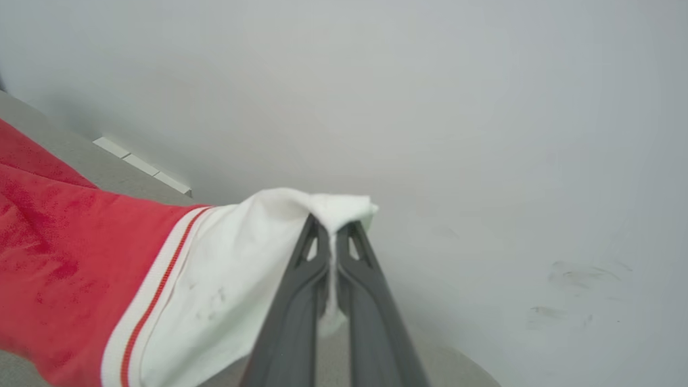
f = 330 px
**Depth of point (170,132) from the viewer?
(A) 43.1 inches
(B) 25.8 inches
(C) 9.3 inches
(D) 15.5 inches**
(B) 25.8 inches

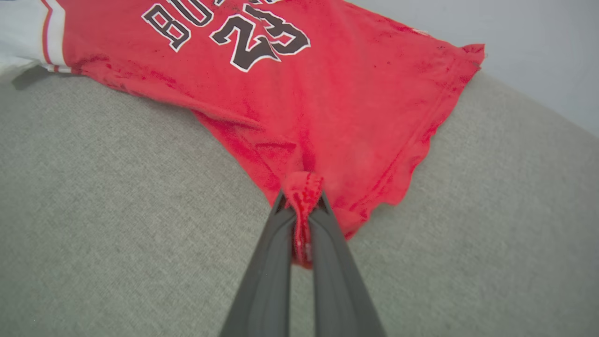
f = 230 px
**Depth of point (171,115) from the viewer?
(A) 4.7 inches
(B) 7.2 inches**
(B) 7.2 inches

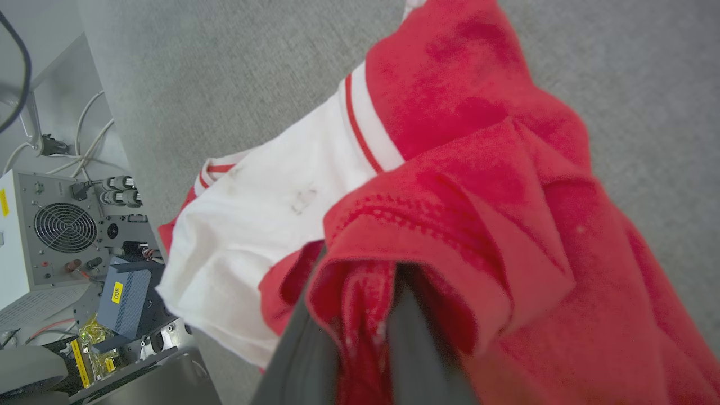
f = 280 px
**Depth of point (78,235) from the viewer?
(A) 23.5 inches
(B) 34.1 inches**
(A) 23.5 inches

